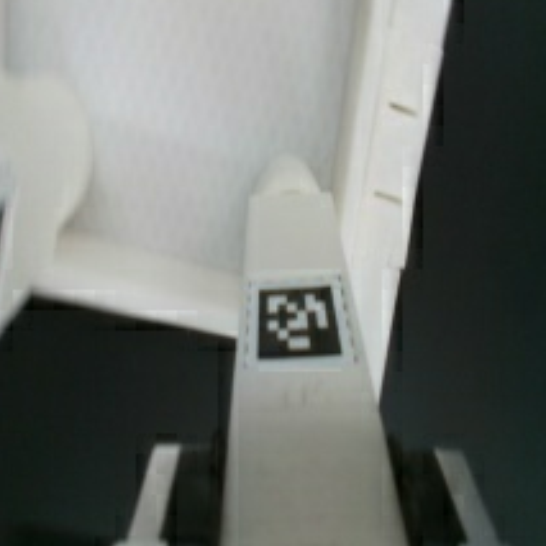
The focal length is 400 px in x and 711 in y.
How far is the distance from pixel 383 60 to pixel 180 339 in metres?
0.12

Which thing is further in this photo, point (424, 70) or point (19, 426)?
point (19, 426)

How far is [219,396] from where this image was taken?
20.3cm

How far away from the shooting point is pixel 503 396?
21.1 cm

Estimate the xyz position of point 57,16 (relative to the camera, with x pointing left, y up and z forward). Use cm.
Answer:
(8.7, 5.8, 16.5)

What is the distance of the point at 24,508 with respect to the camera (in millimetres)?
210

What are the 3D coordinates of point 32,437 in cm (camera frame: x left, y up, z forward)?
(11.8, -4.5, 20.2)

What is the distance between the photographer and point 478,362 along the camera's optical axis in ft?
0.68

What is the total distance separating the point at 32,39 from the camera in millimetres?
166

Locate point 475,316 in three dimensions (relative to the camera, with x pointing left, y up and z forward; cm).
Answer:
(-10.2, -1.2, 20.2)

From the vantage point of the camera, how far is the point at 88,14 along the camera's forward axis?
0.17 metres

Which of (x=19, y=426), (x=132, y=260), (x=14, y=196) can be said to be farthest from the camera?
(x=19, y=426)

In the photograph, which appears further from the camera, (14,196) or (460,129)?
(460,129)

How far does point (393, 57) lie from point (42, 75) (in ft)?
0.46

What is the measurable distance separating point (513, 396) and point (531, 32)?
0.339 ft

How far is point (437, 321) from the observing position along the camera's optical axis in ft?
0.66

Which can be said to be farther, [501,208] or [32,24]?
[501,208]

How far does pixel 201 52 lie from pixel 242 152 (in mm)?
29

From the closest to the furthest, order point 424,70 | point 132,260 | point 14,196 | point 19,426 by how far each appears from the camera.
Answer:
point 14,196
point 424,70
point 132,260
point 19,426

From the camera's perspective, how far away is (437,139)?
0.18 meters

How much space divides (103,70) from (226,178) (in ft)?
0.18

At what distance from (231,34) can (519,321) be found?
6.37 inches

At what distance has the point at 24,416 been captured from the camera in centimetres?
20.0
